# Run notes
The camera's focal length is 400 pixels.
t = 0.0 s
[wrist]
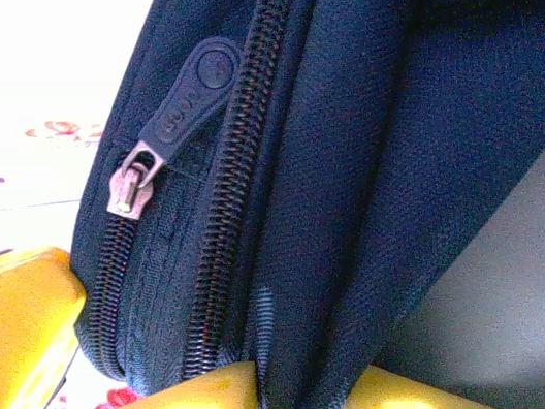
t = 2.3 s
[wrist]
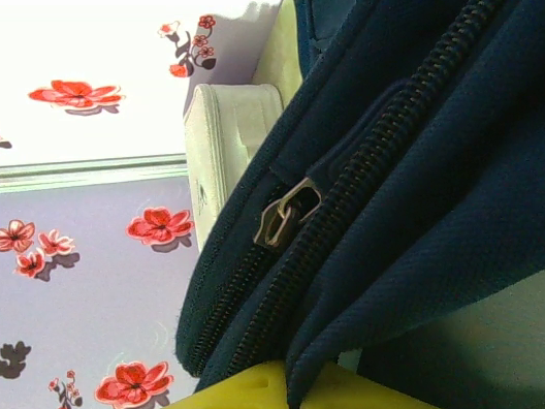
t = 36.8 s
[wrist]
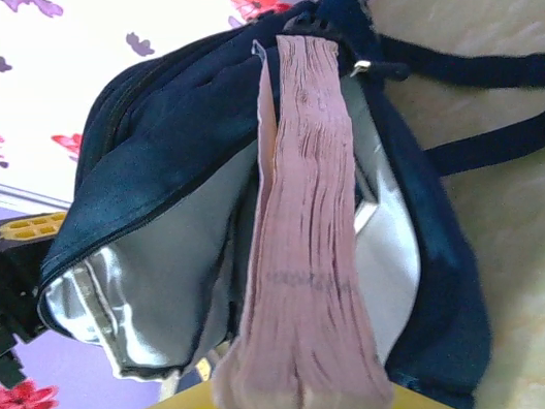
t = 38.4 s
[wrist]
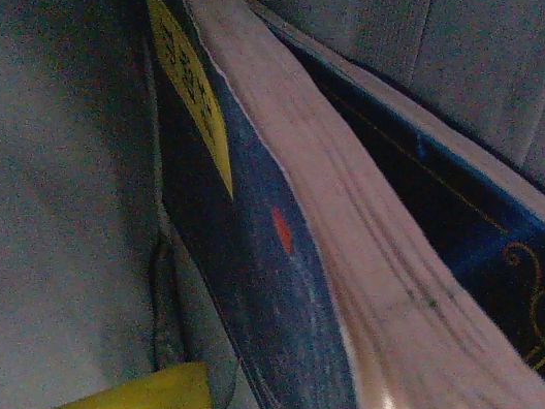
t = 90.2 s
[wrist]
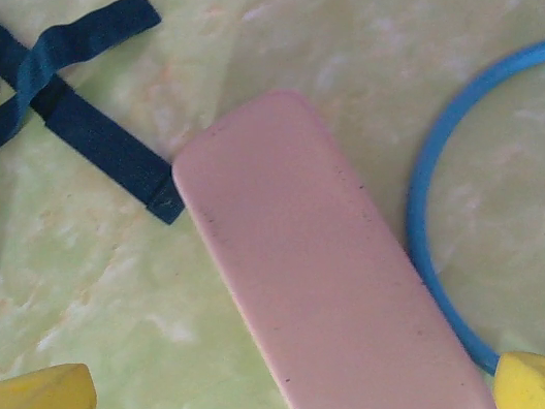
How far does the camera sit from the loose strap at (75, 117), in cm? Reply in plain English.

The loose strap at (75, 117) sits about 22.7cm away.

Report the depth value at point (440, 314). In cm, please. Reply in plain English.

I'd estimate 14.7cm.

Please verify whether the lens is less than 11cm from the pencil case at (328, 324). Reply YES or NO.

NO

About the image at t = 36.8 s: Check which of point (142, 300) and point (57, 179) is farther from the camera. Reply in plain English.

I think point (57, 179).

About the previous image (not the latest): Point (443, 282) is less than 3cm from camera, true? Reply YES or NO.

NO

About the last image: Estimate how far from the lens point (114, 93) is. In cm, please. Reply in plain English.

I'd say 23.1cm.

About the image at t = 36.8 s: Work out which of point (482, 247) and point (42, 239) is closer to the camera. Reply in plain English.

The nearer one is point (42, 239).

